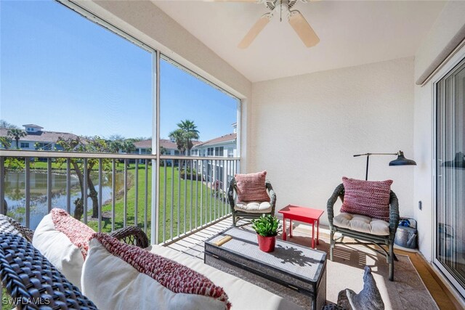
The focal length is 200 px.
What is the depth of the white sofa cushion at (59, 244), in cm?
79.1
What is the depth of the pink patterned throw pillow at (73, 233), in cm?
86.1
